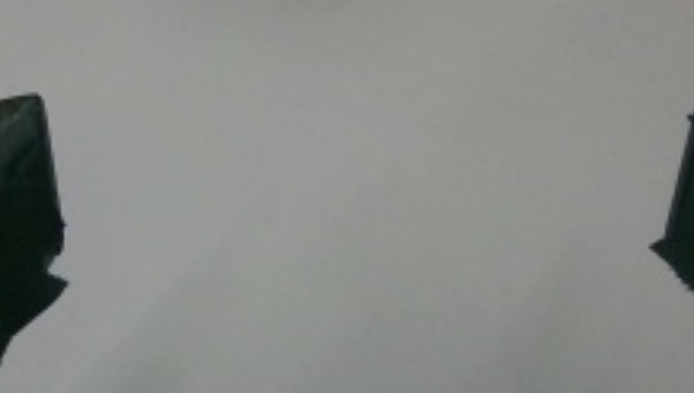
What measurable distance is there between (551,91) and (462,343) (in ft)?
0.311

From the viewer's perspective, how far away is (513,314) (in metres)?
0.164

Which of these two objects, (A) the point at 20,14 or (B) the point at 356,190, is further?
(A) the point at 20,14

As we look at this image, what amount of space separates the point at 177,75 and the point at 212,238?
83 millimetres

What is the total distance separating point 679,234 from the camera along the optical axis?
0.304 ft

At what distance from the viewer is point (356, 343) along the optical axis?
6.43 inches

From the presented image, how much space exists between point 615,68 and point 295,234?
0.115m

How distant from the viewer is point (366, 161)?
0.673ft

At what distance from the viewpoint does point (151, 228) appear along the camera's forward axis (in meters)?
0.197

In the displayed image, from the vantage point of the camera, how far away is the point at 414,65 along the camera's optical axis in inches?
9.21

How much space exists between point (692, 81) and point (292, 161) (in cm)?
12.3

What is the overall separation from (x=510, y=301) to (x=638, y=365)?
0.030 m

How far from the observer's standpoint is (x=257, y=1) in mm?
277

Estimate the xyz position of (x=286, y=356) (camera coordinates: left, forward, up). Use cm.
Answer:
(1.4, 16.3, -3.7)

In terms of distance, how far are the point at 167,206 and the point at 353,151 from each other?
57mm

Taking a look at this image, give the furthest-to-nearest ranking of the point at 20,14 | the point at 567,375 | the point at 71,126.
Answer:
the point at 20,14 > the point at 71,126 > the point at 567,375

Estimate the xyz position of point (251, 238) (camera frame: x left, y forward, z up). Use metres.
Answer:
(0.027, 0.190, -0.011)

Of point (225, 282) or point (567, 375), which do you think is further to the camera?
point (225, 282)

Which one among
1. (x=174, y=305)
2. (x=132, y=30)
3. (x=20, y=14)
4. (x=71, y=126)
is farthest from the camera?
(x=20, y=14)

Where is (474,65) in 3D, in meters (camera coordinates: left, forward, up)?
(-0.042, 0.231, 0.044)

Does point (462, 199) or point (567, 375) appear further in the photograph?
point (462, 199)

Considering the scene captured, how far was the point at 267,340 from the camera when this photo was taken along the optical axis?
0.549 feet

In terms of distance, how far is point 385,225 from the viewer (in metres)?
0.187
